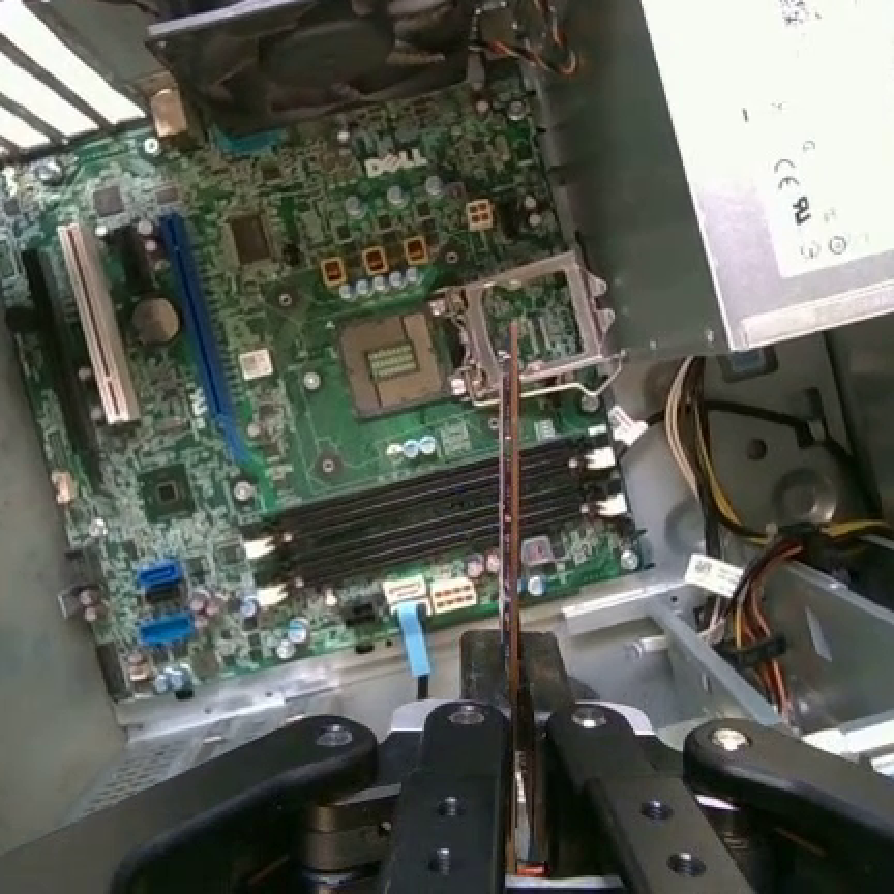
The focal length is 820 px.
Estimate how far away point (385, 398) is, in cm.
35.7
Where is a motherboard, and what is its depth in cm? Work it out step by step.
Location: (259, 323)
Edge pixels: (42, 438), (608, 316)
Size in the image = sqrt((608 - 42)^2 + (438 - 316)^2) = 579 px
Physical size: about 25.0 cm
Distance = focal length * physical size / size in the image = 820 * 25.0 / 579 = 35.4 cm
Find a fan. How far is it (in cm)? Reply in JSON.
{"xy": [319, 9], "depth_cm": 23.0}
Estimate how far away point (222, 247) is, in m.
0.36
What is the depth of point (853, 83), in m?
0.22
